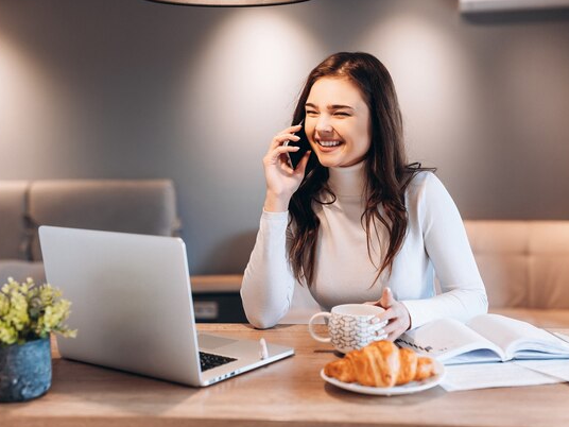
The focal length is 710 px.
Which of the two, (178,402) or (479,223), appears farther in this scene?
(479,223)

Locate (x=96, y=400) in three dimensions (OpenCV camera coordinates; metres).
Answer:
(-0.32, 0.32, 1.23)

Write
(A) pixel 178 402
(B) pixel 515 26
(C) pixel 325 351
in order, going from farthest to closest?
(B) pixel 515 26 → (C) pixel 325 351 → (A) pixel 178 402

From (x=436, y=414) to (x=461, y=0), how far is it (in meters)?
2.81

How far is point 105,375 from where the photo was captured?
4.47 ft

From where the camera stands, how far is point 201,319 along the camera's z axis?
141 inches

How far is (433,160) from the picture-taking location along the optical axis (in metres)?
3.69

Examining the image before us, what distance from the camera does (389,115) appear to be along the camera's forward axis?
1936 mm

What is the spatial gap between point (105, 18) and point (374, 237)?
2.57 meters

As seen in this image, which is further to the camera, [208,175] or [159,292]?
[208,175]

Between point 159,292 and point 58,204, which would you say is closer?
point 159,292

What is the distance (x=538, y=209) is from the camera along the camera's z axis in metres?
3.62

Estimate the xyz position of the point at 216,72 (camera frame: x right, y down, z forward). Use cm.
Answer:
(-37, -76, 385)

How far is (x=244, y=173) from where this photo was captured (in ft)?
12.7

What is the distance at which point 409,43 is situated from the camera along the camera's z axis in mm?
3642

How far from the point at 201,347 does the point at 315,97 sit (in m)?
0.78

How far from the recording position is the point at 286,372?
4.41 ft

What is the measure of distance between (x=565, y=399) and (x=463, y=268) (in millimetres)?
650

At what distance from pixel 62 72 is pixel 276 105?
1.21m

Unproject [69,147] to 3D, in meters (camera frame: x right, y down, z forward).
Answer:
(-1.20, -0.37, 3.97)

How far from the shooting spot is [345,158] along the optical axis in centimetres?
189

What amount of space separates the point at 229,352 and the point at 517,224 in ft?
8.05

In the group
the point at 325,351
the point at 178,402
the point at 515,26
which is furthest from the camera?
the point at 515,26
